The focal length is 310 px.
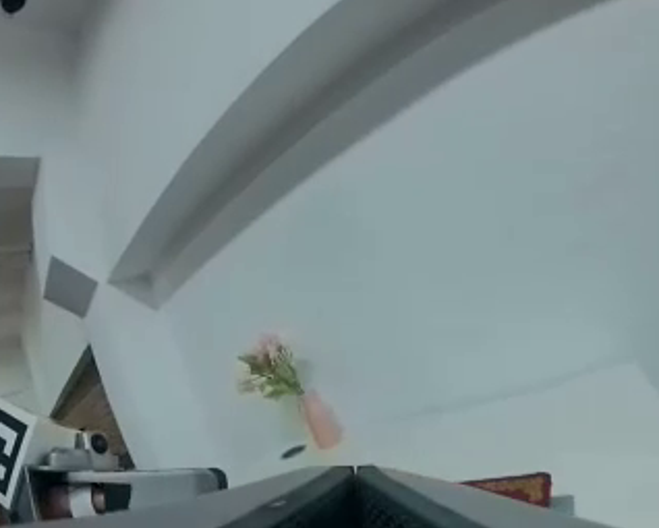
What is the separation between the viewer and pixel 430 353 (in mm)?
570

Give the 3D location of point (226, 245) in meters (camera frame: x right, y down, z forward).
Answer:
(-0.297, -0.057, 0.899)

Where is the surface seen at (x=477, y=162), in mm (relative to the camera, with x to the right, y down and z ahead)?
(255, -184, 507)

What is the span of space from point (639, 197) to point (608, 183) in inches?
2.18

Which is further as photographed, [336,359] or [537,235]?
[336,359]

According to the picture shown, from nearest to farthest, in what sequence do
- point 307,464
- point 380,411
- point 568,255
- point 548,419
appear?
point 548,419
point 568,255
point 307,464
point 380,411

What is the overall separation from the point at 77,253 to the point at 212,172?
2.372ft

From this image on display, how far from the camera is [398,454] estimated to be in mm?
457

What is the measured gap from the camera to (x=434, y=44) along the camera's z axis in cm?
53.8

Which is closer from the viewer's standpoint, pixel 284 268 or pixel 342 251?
pixel 342 251

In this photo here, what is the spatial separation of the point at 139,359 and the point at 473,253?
1.173m

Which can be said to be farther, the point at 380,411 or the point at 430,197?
the point at 380,411

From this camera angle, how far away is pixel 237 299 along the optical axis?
888 mm

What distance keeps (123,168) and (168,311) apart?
53.8cm

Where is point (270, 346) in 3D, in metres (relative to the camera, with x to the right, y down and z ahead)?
(-0.130, 0.178, 0.659)

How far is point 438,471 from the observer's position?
0.358m

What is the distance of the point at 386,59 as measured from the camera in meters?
0.596

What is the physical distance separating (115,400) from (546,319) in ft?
5.093

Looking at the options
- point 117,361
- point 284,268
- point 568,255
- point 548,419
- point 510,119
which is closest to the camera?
point 548,419

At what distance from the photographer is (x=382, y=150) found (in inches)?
24.05

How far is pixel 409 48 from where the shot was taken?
567 mm

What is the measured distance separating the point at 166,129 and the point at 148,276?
67.5cm

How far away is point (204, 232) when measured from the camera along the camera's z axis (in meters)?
0.963
